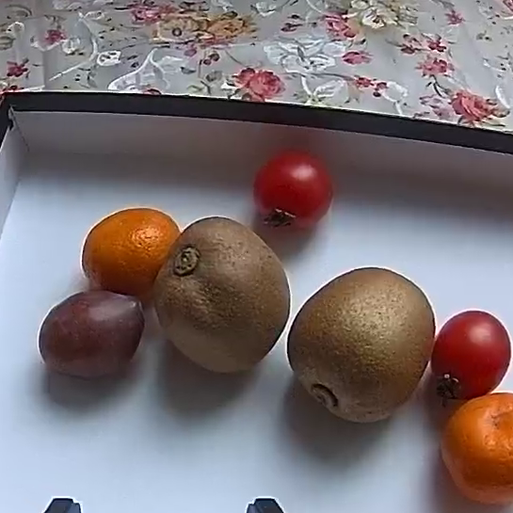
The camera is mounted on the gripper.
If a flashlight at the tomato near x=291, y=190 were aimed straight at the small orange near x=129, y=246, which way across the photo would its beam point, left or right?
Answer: left
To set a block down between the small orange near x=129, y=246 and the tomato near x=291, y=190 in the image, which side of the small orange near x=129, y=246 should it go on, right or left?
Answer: right
